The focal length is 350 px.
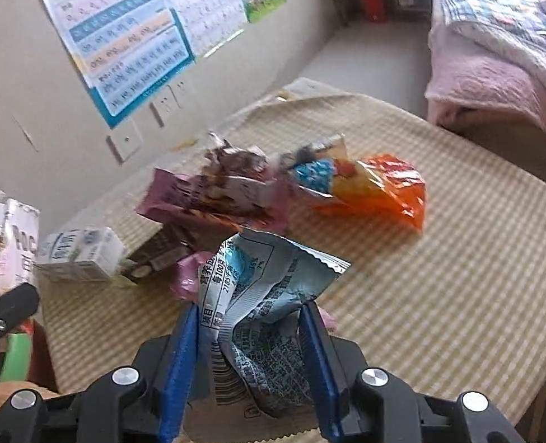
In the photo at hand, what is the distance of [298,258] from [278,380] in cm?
4.5

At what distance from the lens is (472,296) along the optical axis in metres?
0.249

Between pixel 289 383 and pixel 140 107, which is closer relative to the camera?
pixel 289 383

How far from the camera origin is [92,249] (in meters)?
0.340

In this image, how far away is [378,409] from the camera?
65 mm

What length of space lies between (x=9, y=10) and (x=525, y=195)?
926mm

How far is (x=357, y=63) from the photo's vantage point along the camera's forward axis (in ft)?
5.388

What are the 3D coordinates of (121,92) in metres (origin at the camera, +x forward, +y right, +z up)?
(0.788, -0.389, 0.340)

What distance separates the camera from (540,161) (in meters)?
0.376

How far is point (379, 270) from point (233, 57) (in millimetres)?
1131

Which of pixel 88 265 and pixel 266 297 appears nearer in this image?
pixel 266 297

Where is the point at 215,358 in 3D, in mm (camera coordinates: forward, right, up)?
(105, -18, -45)

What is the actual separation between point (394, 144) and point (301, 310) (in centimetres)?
35.0

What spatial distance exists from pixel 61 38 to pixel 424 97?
134.0 centimetres

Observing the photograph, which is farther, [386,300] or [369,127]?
[369,127]

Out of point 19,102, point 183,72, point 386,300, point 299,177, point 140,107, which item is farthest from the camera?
point 183,72

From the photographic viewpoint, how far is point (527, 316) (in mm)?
220

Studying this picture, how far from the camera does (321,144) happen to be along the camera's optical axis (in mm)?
363

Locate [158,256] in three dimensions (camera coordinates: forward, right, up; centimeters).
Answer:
(31.3, -10.8, -3.3)

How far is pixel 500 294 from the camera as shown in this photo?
241 mm

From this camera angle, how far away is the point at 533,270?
9.65 inches

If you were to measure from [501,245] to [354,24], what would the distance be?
7.735ft

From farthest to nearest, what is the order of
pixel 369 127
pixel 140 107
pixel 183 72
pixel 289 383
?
pixel 183 72, pixel 140 107, pixel 369 127, pixel 289 383
